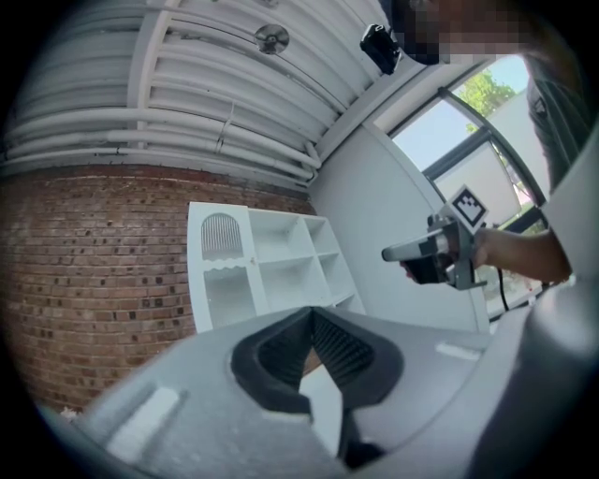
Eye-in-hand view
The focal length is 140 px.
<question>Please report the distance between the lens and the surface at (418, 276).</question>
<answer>0.7 ft</answer>
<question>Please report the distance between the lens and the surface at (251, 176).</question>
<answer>4.3 ft</answer>
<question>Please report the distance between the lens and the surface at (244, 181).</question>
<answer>4.1 ft</answer>
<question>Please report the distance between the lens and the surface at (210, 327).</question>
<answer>1.3 ft</answer>
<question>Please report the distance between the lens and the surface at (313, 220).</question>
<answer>3.6 ft</answer>
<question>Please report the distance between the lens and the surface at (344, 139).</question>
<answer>4.5 ft</answer>
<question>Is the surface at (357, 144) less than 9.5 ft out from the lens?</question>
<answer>yes</answer>
